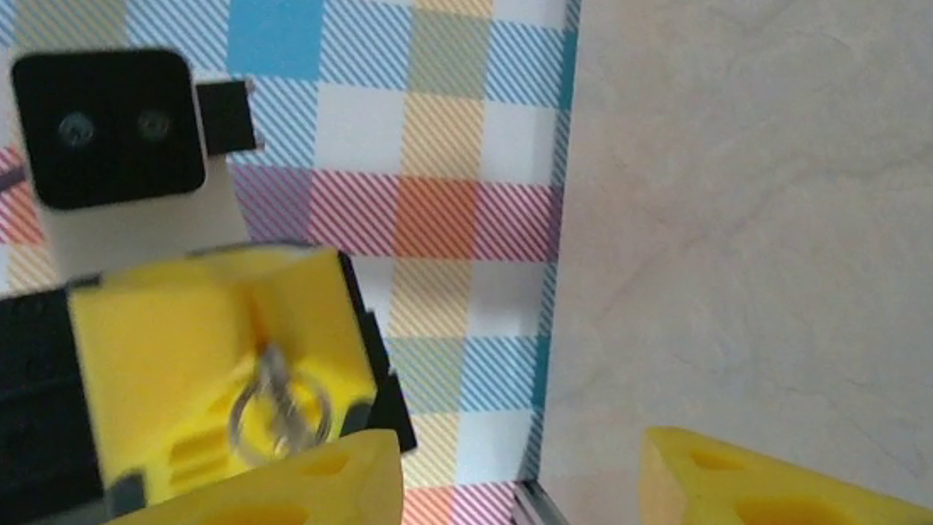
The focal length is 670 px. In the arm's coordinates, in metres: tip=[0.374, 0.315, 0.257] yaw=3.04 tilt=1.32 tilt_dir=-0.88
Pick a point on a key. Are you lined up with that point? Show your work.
Key: at (274, 375)
Going straight down, the gripper lands: right of the picture
Gap right in the picture ≈ -0.024 m
Gap up in the picture ≈ 0.013 m
Picture right, in the arm's axes = (cos(yaw), sin(yaw)) = (cos(3.04), sin(3.04)) = (-0.995, 0.101)
Picture up, in the arm's axes = (-sin(yaw), cos(yaw)) = (-0.101, -0.995)
Move = gap right × picture right + gap up × picture up = -0.024 × (-0.995, 0.101) + 0.013 × (-0.101, -0.995) = (0.023, -0.015) m
Goal = tip + move = (0.374, 0.315) + (0.023, -0.015) = (0.397, 0.300) m
Distance to move = √(0.023² + (-0.015)²) = 0.027 m
Lined up (within 0.02 m)? 0.027 ≥ 0.02, so no
